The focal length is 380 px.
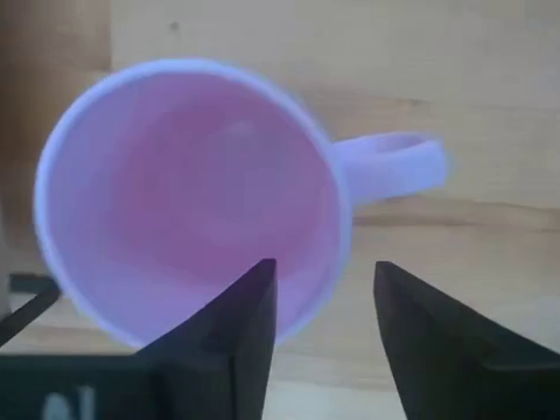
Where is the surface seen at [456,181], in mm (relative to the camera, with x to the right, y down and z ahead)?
(88, -14, 183)

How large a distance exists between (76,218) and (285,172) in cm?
8.7

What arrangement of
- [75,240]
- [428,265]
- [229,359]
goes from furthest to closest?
[428,265], [75,240], [229,359]

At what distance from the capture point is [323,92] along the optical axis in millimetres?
175

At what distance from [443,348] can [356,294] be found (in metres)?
0.14

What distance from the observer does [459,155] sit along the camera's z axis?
180 mm

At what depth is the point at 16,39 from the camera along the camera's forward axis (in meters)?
0.18

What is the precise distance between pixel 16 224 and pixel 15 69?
77mm

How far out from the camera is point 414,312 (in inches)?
3.01

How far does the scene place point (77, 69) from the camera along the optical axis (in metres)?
0.18

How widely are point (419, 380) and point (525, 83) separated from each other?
158mm

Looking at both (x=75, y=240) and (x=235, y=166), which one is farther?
(x=235, y=166)

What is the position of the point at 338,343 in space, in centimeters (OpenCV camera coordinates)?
(3.3, 7.4, 20.9)

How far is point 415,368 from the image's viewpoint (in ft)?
0.25

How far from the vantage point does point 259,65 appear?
174mm

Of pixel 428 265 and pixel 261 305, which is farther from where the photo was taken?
pixel 428 265

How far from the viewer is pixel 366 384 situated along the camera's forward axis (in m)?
0.21
